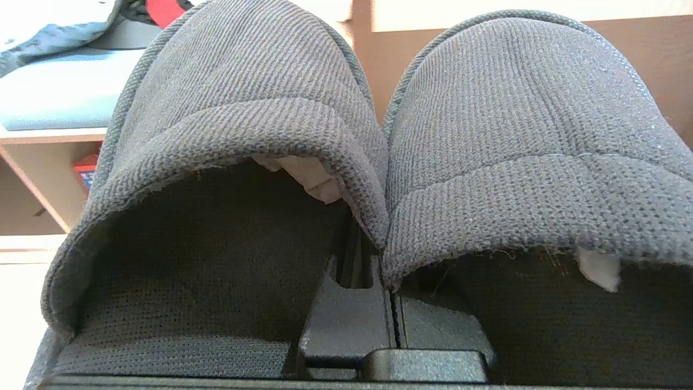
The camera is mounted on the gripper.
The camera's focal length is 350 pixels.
Check: the spot at pixel (x=397, y=54) nearer than 1000mm to camera? yes
What's the camera depth reading for the spot at pixel (x=363, y=38)? Roughly is fine. Somewhere near 609mm.
Need depth of the spot at pixel (x=380, y=71) from the camera. Roughly is fine. Roughly 641mm from the viewpoint.
Between the spot at pixel (x=380, y=71) and the spot at pixel (x=363, y=38), how far is it? Roughly is fine. Estimated: 65mm.
